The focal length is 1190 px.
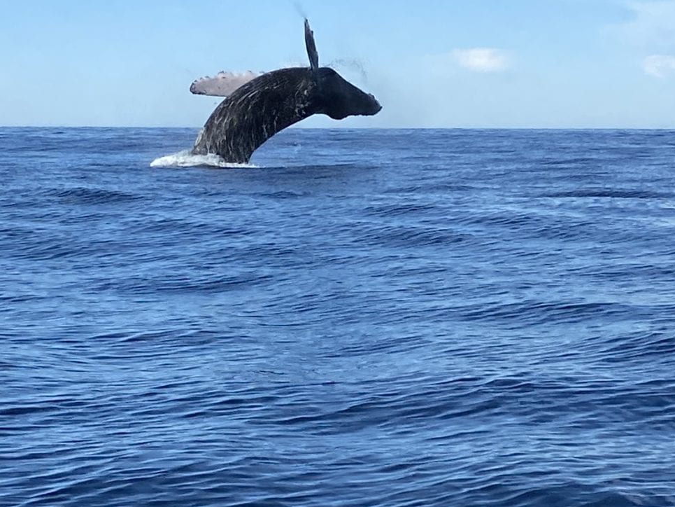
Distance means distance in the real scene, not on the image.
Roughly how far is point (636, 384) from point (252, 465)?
15.9ft

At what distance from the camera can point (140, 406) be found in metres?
12.4

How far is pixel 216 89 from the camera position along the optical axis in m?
38.4

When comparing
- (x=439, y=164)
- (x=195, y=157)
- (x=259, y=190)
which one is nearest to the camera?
(x=259, y=190)

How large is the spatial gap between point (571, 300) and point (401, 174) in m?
35.7

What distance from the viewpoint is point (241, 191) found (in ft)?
131

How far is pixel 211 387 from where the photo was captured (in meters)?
13.2

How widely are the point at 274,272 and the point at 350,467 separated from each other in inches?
501

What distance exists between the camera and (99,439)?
11.1m

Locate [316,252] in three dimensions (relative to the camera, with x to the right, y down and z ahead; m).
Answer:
(-0.45, -0.02, 25.57)

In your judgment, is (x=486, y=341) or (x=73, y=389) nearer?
(x=73, y=389)

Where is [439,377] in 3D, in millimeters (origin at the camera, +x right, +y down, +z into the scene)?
(1166, 1409, 13589)

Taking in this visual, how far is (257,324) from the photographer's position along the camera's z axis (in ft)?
57.1

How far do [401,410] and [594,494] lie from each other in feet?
10.4

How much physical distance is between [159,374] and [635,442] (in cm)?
565

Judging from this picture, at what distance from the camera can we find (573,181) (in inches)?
1912

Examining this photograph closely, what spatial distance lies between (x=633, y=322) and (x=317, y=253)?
32.2ft

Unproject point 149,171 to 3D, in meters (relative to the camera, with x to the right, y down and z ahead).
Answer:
(-8.22, -3.60, 52.48)

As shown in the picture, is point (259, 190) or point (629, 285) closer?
point (629, 285)

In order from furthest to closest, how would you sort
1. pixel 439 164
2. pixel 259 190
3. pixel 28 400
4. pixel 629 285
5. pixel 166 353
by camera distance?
pixel 439 164 → pixel 259 190 → pixel 629 285 → pixel 166 353 → pixel 28 400

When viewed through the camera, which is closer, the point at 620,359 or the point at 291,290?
the point at 620,359

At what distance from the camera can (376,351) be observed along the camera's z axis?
15.3 m

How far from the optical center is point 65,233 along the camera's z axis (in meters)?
29.1
